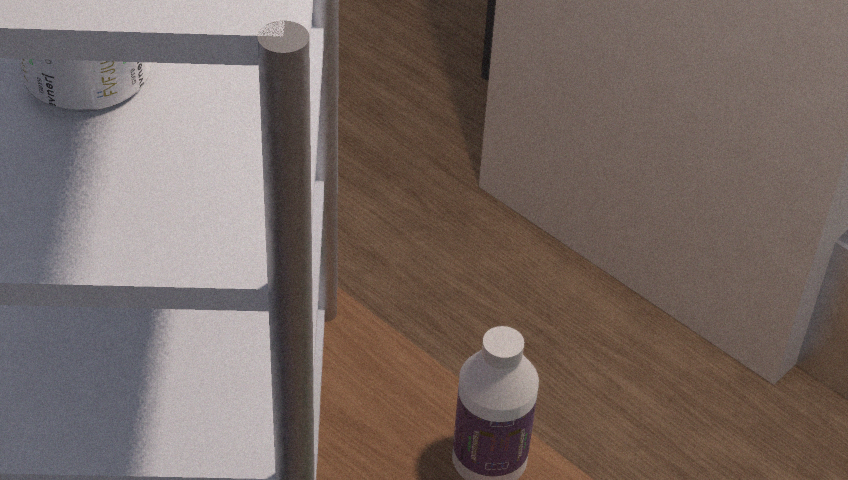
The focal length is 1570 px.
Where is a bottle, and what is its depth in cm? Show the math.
Pixel: (495, 409)
Opposite edges: (457, 400), (534, 407)
Size in the image = sqrt((534 - 457)**2 + (407 - 400)**2) = 77 px
Physical size ~ 5.8 cm
Distance from the camera = focal length * physical size / size in the image = 1570 * 5.8 / 77 = 118.3 cm
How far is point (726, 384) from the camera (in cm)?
241.3
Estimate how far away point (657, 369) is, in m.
2.43
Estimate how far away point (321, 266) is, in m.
1.27
